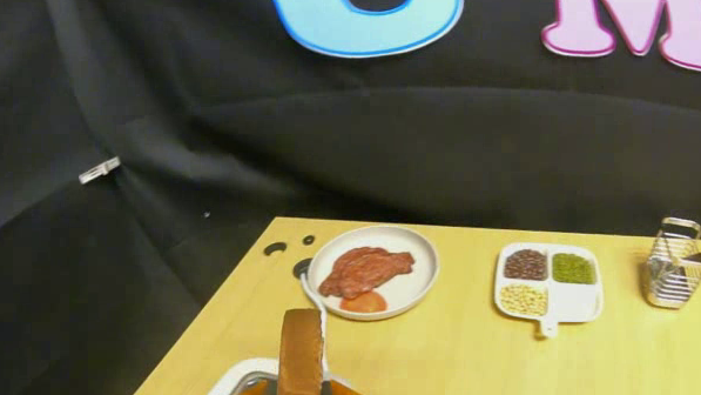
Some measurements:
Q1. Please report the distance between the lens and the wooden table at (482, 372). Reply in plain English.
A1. The distance from the camera to the wooden table at (482, 372) is 413 mm.

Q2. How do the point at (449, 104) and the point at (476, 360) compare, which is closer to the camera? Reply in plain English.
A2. Between the point at (449, 104) and the point at (476, 360), the lens is nearest to the point at (476, 360).

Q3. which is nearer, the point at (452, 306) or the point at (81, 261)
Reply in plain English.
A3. When the point at (452, 306) and the point at (81, 261) are compared by distance to the camera, the closer is the point at (452, 306).

